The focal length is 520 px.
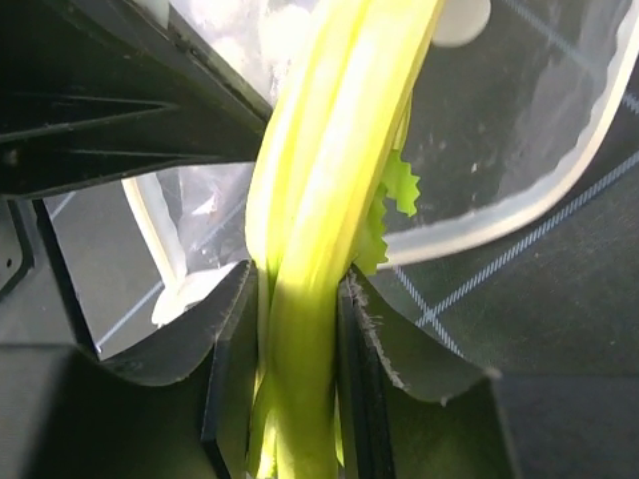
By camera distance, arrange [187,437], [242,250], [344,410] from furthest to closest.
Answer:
1. [242,250]
2. [344,410]
3. [187,437]

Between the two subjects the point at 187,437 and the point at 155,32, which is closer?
the point at 187,437

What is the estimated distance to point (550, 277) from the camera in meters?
0.194

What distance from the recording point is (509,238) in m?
0.203

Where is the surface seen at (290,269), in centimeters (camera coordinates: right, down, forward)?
(-0.7, 0.7, 12.3)

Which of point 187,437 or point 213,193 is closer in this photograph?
point 187,437

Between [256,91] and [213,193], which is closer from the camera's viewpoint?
[256,91]

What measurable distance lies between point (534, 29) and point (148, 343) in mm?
197

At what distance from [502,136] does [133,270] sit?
0.215 metres

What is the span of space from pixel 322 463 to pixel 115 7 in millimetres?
117

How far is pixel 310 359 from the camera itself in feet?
0.409

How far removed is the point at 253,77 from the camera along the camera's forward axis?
0.152 meters

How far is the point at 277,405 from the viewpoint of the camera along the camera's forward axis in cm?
12.9

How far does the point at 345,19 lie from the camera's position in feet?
0.364

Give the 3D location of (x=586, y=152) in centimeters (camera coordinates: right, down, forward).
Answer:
(9.9, -3.2, 19.3)

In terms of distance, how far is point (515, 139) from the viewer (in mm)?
207

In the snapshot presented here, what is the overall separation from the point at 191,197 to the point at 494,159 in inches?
6.45

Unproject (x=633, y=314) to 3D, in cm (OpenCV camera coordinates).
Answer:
(10.6, 2.5, 17.9)

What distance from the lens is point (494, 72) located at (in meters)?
0.214

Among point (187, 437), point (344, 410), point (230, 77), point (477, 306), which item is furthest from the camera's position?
point (477, 306)

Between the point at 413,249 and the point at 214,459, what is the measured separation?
0.513 feet

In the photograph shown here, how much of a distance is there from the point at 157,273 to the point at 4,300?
0.487 ft

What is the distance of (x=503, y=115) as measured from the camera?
210 mm
